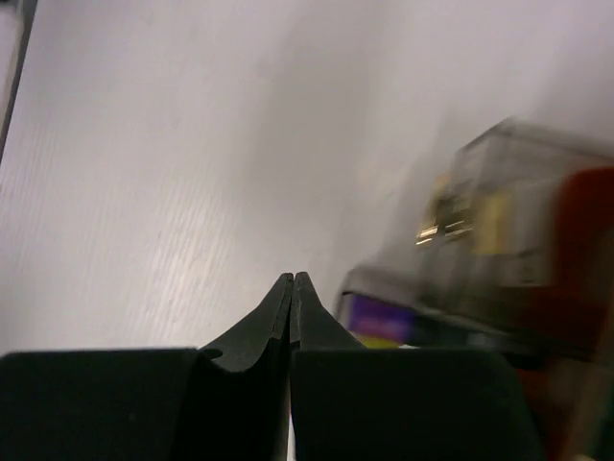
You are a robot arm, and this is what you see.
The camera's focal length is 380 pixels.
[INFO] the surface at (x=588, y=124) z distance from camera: 0.198 m
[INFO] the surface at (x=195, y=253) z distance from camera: 0.240 m
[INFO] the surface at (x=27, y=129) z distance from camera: 0.251 m
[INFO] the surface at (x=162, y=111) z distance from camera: 0.235 m
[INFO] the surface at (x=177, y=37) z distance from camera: 0.230 m
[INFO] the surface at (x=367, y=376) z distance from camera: 0.032 m
